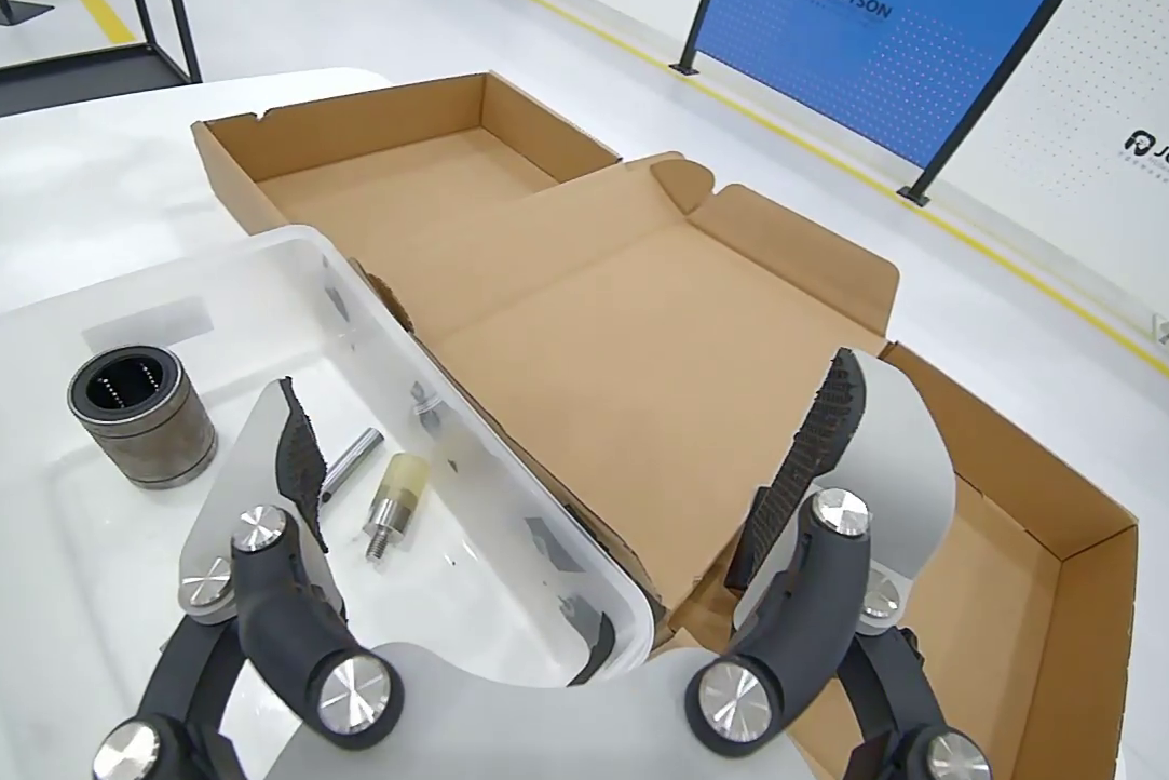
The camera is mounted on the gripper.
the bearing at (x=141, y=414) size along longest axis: 81 mm
